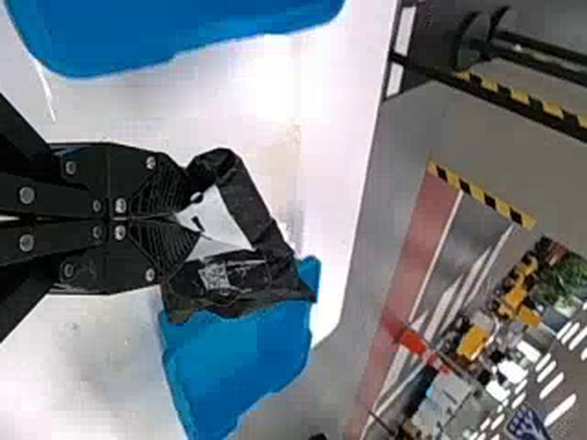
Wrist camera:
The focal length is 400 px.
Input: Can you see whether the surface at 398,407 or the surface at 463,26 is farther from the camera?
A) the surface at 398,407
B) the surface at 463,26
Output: A) the surface at 398,407
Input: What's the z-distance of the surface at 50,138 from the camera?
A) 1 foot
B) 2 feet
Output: A) 1 foot
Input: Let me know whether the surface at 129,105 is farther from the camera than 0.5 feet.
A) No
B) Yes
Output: B) Yes
